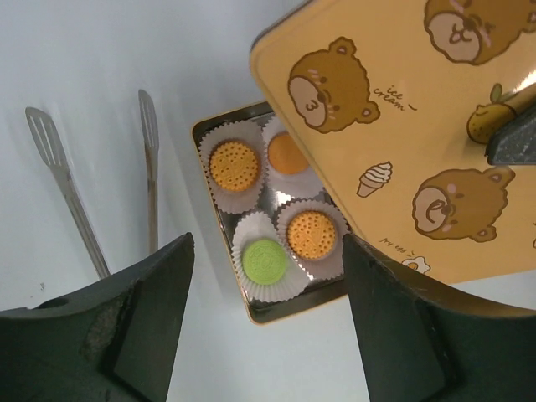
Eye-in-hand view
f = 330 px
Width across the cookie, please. 1.9 in
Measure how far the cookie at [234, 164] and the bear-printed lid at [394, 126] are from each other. 7.7 in
